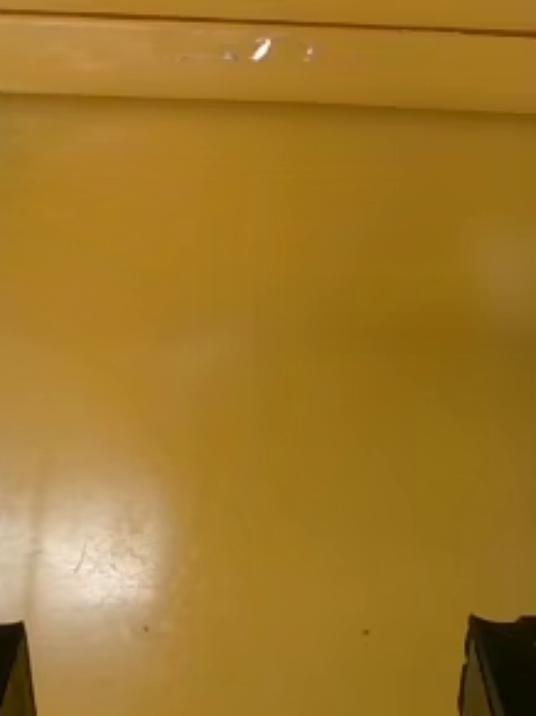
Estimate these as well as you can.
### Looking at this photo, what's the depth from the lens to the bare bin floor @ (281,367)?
28.2 cm

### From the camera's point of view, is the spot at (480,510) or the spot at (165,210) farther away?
The spot at (480,510)

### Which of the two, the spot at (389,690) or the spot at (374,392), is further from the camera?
The spot at (389,690)

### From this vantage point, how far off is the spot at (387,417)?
29.2 cm

